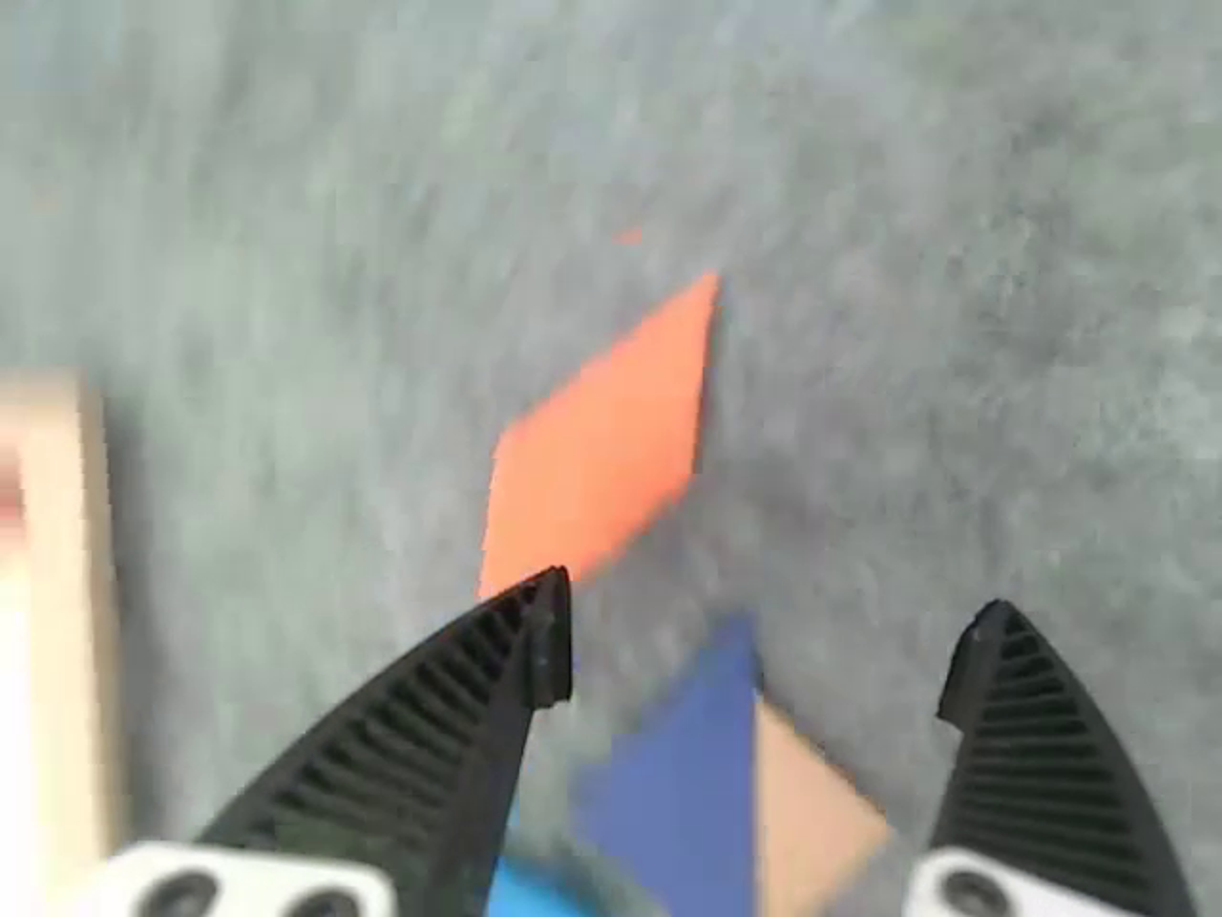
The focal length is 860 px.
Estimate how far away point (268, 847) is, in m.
0.076
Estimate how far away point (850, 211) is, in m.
0.163
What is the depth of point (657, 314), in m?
0.159
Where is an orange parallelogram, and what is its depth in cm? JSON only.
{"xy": [602, 440], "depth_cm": 15.2}
